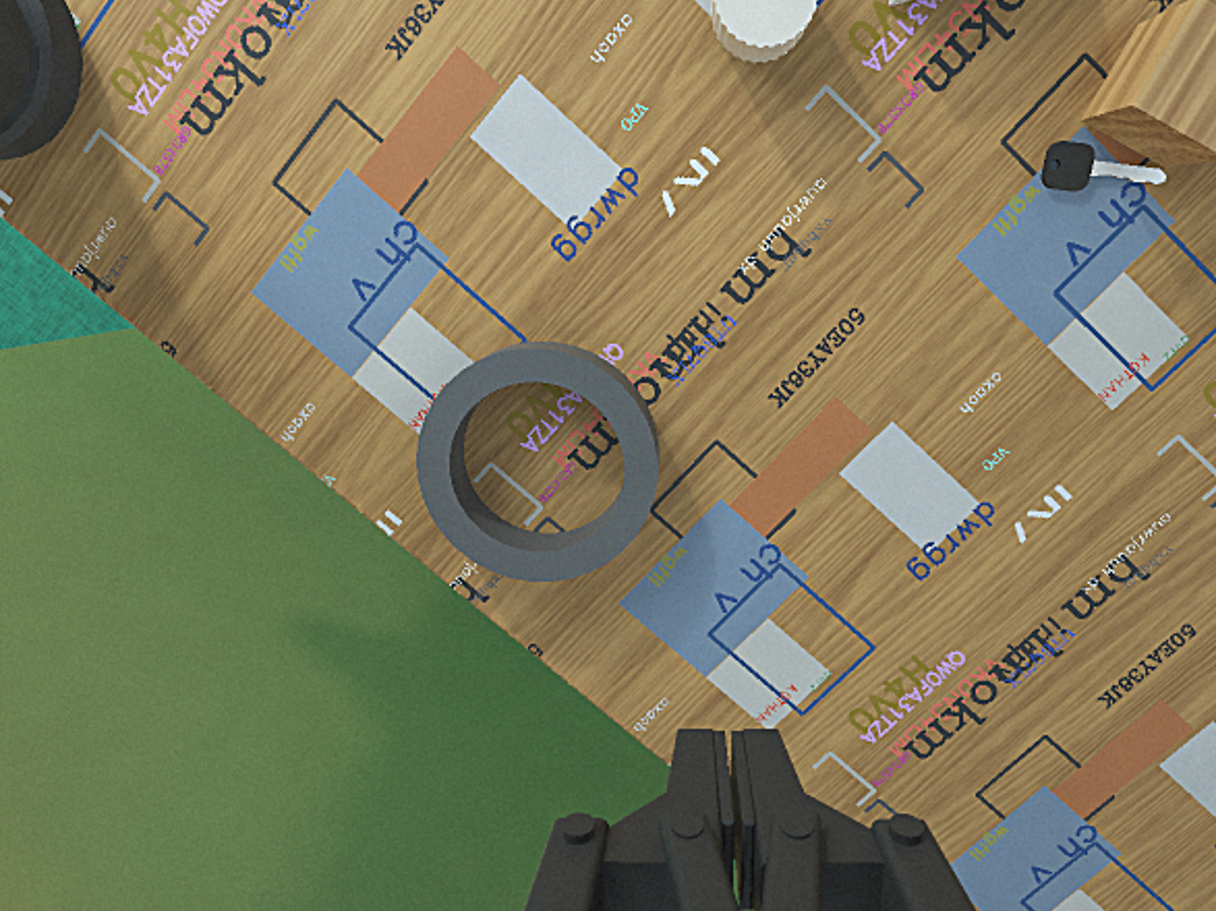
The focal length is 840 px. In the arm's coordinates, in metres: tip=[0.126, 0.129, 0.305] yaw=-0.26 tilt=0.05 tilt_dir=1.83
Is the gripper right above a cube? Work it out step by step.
Cube: at (1188, 83)
Going straight down, the gripper lands at: (703, 437)
Offset right in the picture ≈ 0.173 m
Offset up in the picture ≈ 0.141 m
Picture right, in the arm's axes = (cos(yaw), sin(yaw)) = (cos(-0.26), sin(-0.26)) = (0.966, -0.257)
Picture up, in the arm's axes = (-sin(yaw), cos(yaw)) = (0.257, 0.966)
Move = offset right · picture right + offset up · picture up = 0.173 · (0.966, -0.257) + 0.141 · (0.257, 0.966) = (0.203, 0.092) m
Goal = tip + move = (0.126, 0.129) + (0.203, 0.092) = (0.329, 0.221) m
Distance to move = √(0.203² + 0.092²) = 0.223 m
Lined up (within 0.02 m)? 0.223 ≥ 0.02, so no
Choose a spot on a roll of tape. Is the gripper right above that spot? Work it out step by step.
Roll of tape: at (502, 535)
Going straight down, the gripper lands at: (703, 437)
Offset right in the picture ≈ -0.090 m
Offset up in the picture ≈ -0.042 m
Picture right, in the arm's axes = (cos(yaw), sin(yaw)) = (cos(-0.26), sin(-0.26)) = (0.966, -0.257)
Picture up, in the arm's axes = (-sin(yaw), cos(yaw)) = (0.257, 0.966)
Move = offset right · picture right + offset up · picture up = -0.090 · (0.966, -0.257) + (-0.042) · (0.257, 0.966) = (-0.098, -0.017) m
Goal = tip + move = (0.126, 0.129) + (-0.098, -0.017) = (0.028, 0.112) m
Distance to move = √((-0.098)² + (-0.017)²) = 0.099 m
Lined up (within 0.02 m)? 0.099 ≥ 0.02, so no
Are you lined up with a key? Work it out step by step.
Key: at (1084, 166)
Going straight down, the gripper lands at: (703, 437)
Offset right in the picture ≈ 0.156 m
Offset up in the picture ≈ 0.116 m
Picture right, in the arm's axes = (cos(yaw), sin(yaw)) = (cos(-0.26), sin(-0.26)) = (0.966, -0.257)
Picture up, in the arm's axes = (-sin(yaw), cos(yaw)) = (0.257, 0.966)
Move = offset right · picture right + offset up · picture up = 0.156 · (0.966, -0.257) + 0.116 · (0.257, 0.966) = (0.181, 0.072) m
Goal = tip + move = (0.126, 0.129) + (0.181, 0.072) = (0.307, 0.201) m
Distance to move = √(0.181² + 0.072²) = 0.195 m
Lined up (within 0.02 m)? 0.195 ≥ 0.02, so no
